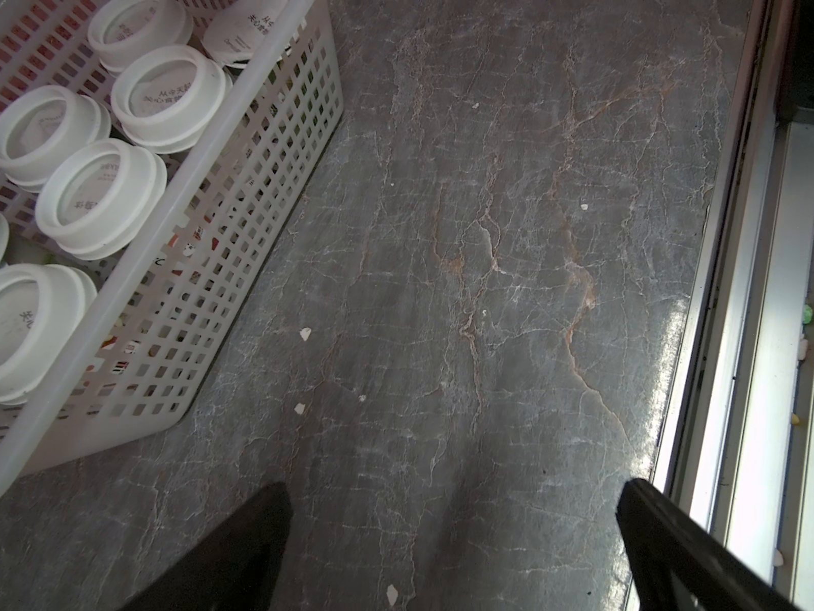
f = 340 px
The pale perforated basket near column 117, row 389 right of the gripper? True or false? false
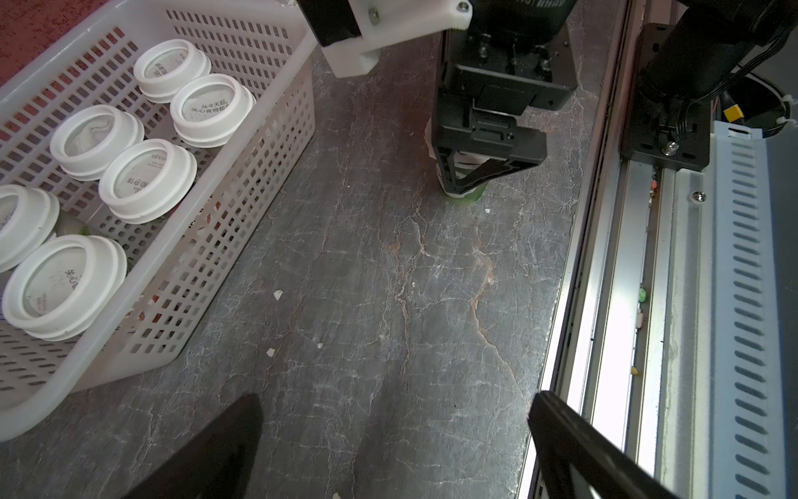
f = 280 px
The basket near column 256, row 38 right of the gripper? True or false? false
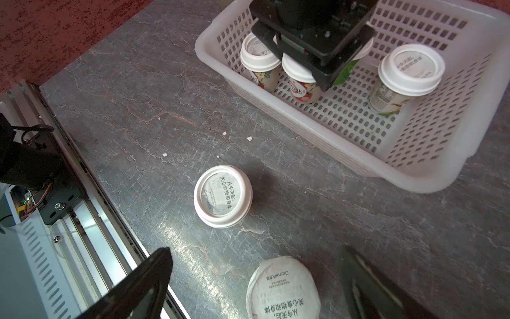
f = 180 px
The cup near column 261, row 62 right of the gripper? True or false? true
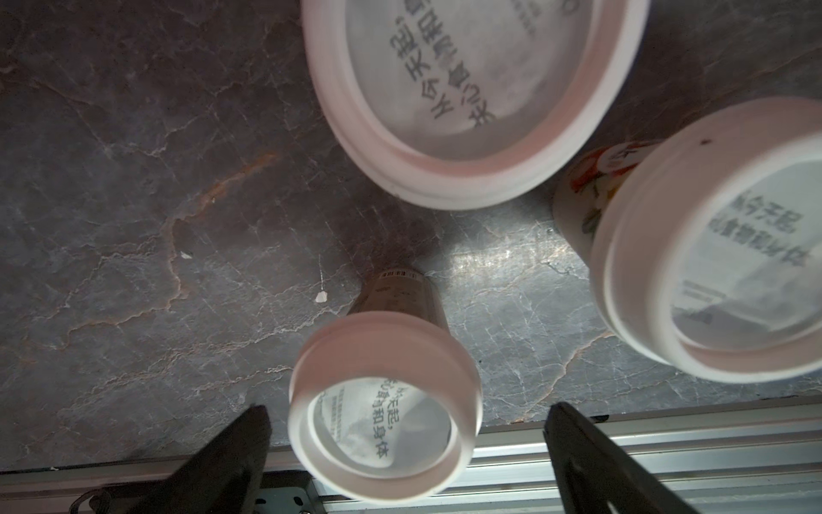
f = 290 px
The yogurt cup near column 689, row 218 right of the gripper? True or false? true
